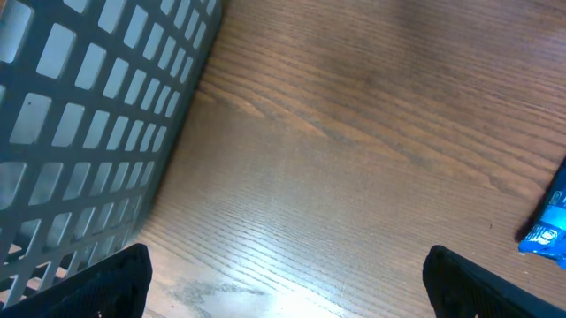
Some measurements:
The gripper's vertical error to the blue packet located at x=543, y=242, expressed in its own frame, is 114 millimetres down.
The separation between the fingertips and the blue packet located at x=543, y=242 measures 299 millimetres.
